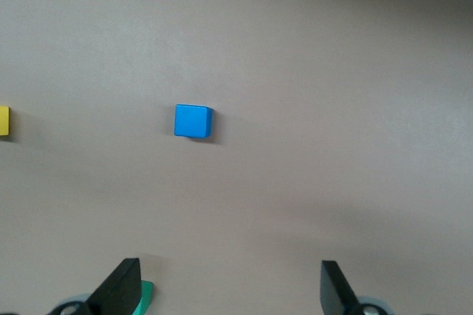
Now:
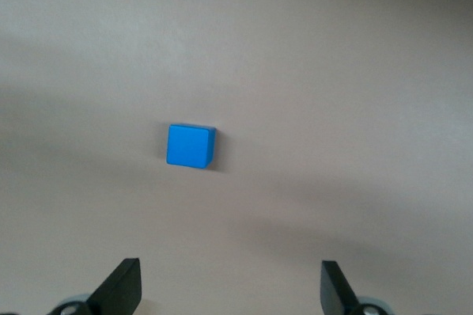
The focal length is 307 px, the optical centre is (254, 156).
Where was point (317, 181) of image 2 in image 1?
[296, 148]
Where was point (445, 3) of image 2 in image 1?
[388, 1]
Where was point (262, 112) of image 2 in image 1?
[249, 93]
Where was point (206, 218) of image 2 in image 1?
[208, 182]
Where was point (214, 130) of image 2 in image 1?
[212, 109]
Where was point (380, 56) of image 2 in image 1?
[340, 45]
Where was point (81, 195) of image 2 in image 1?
[104, 168]
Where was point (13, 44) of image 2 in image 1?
[49, 49]
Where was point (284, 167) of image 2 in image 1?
[269, 137]
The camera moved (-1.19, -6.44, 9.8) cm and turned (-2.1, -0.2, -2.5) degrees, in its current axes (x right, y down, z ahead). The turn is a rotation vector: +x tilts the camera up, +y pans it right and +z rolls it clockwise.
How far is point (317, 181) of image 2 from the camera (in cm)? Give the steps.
Match in image 1: (296, 148)
Lens distortion: small
With the camera's turn undone = (296, 148) rotated by (2.1, 0.2, 2.5) degrees = (298, 139)
Parallax in y = 139 − 181 = -42 px
Pixels from centre = 139 − 156 = -17 px
Depth = (focal length × move down − pixels from centre × move ahead) ÷ parallax = (307 × (-6.44) − (-17) × 9.8) ÷ (-42) = (-1977.08 − (-166.6)) ÷ (-42) = -1810.48 ÷ (-42) = 43.1 cm
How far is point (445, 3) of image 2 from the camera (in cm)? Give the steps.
Match in image 1: (388, 1)
Lens distortion: small
With the camera's turn undone = (388, 1) rotated by (2.1, 0.2, 2.5) degrees = (399, -7)
Parallax in x = 399 − 445 = -46 px
Pixels from centre = 399 − 254 = 145 px
Depth = (focal length × move right − pixels from centre × move ahead) ÷ parallax = (307 × (-1.19) − 145 × 9.8) ÷ (-46) = (-365.33 − 1421) ÷ (-46) = -1786.33 ÷ (-46) = 38.8 cm
